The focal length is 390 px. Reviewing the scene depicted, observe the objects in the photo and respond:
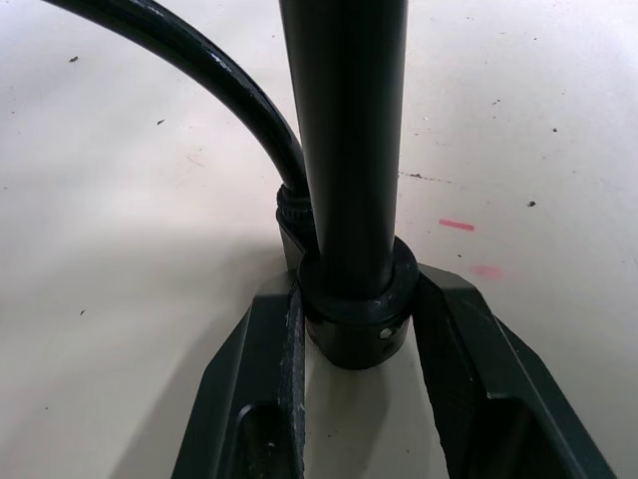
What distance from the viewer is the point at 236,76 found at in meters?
0.07

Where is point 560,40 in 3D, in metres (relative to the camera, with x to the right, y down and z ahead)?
(0.122, -0.101, 0.196)

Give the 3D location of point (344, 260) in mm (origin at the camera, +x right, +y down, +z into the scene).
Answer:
(5, 4, 76)

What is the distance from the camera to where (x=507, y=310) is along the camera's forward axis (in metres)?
0.10

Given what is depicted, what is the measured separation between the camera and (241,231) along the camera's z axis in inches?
4.82

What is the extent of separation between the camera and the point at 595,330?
10.0 cm

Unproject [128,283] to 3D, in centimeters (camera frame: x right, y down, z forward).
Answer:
(-5.6, 1.3, 11.3)

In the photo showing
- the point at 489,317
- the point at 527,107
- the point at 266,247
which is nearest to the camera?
the point at 489,317

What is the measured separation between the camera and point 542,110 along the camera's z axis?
0.16m

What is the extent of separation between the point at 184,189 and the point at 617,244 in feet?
0.46

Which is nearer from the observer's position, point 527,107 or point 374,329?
point 374,329

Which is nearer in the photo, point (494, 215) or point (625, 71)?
point (494, 215)

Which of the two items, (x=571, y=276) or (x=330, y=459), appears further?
(x=571, y=276)

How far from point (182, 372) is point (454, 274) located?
0.225 ft

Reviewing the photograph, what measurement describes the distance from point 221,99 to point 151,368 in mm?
67

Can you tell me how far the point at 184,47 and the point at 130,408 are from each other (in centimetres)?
8.0

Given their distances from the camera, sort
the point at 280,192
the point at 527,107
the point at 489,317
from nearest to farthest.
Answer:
the point at 489,317
the point at 280,192
the point at 527,107

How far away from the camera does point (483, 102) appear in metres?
0.17

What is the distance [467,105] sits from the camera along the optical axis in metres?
0.17

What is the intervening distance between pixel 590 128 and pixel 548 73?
4.1 centimetres

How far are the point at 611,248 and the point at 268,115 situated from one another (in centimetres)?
11.0

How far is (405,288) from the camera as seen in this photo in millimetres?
83

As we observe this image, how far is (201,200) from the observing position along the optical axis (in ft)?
0.43
